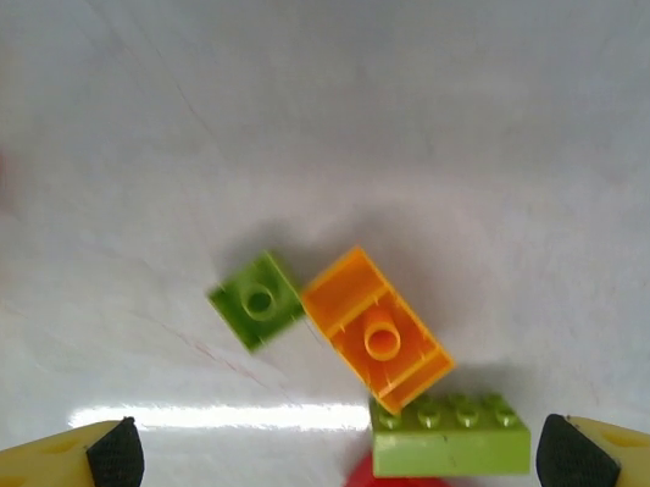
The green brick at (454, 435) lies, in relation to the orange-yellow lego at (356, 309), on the right side of it in the image.
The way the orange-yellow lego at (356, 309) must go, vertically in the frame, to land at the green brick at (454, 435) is down.
